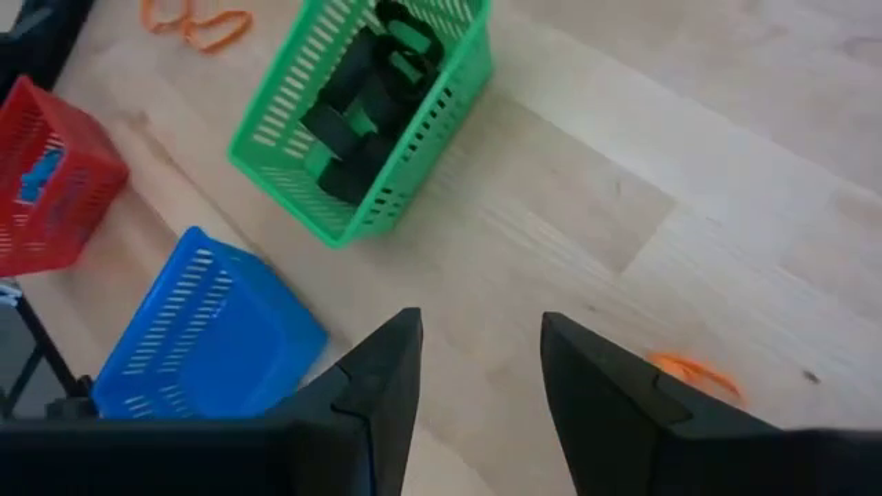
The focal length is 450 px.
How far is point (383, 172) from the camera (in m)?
0.229
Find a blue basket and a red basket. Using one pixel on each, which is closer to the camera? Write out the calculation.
Blue basket: pixel (222, 343), depth ≈ 34.0 cm
Red basket: pixel (47, 225), depth ≈ 37.9 cm
Comparison: 34.0 < 37.9
Closer to the camera: blue basket
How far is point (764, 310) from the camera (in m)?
0.209
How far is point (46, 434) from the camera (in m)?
0.034
